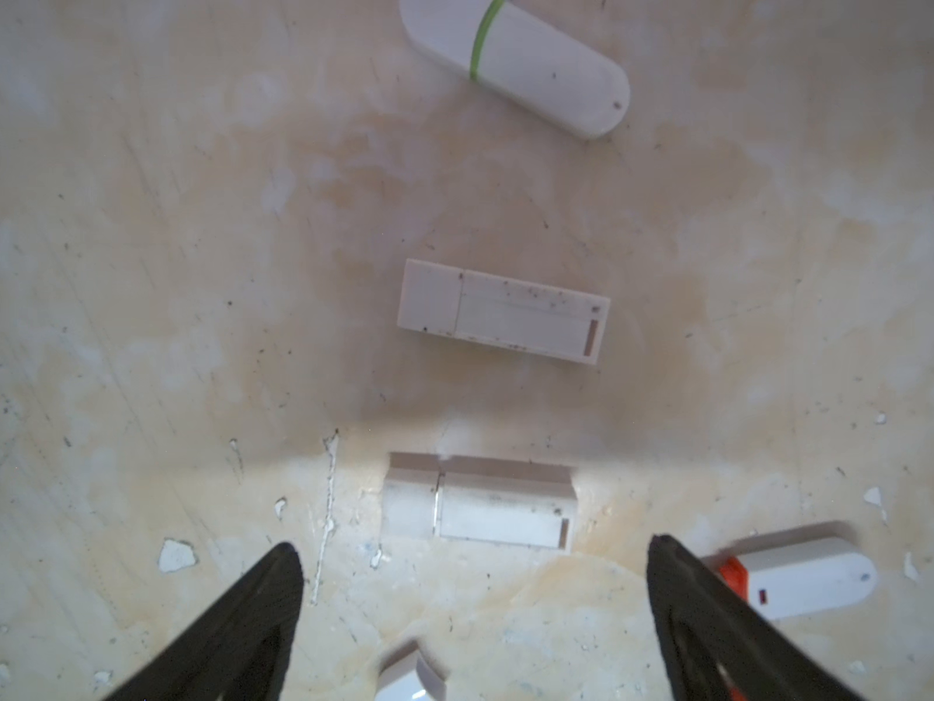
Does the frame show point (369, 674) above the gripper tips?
no
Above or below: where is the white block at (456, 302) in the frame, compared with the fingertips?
above
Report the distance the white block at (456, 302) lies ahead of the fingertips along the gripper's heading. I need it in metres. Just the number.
0.038
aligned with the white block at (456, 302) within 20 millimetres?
no
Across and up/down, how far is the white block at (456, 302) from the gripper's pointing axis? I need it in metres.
left 0.005; up 0.047
